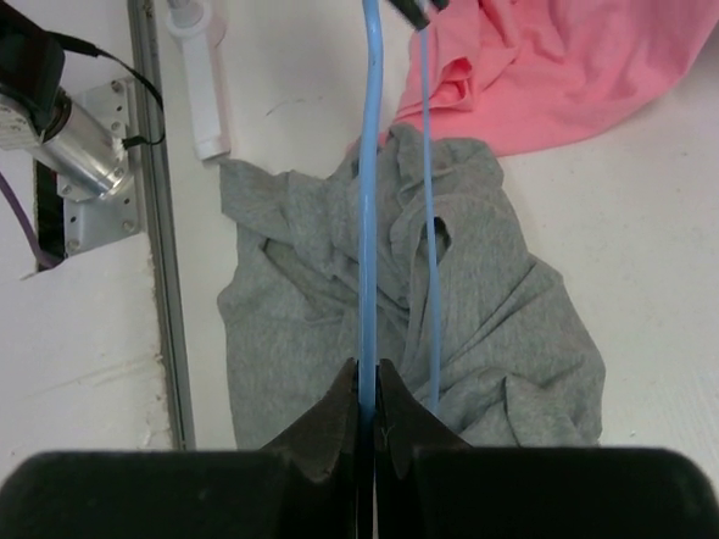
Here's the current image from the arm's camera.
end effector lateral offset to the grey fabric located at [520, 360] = 10cm right.
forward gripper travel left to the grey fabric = 10cm.
